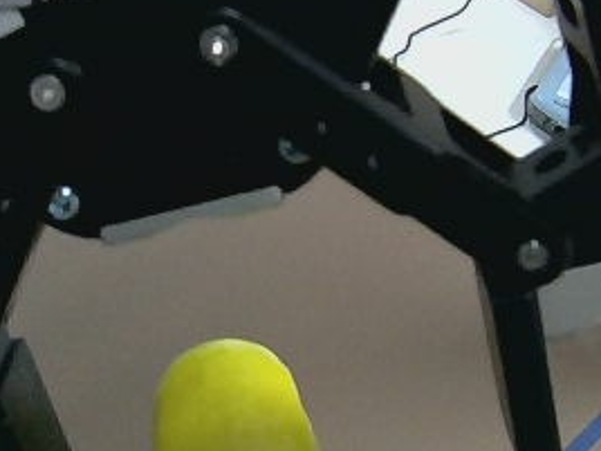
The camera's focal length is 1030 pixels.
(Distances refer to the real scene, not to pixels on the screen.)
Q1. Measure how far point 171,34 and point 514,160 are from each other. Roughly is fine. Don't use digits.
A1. fifty-five millimetres

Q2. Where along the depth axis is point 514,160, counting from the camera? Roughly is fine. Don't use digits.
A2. one hundred fifty-nine millimetres

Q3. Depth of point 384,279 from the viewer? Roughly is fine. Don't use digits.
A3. six hundred eighty-seven millimetres

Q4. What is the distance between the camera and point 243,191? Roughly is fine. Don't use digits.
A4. one hundred fifty-two millimetres

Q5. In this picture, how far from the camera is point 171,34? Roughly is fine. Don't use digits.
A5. one hundred forty-one millimetres

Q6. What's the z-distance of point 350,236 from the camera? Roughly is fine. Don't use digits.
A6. seven hundred eight millimetres

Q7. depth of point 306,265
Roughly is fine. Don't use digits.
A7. six hundred seventy-one millimetres

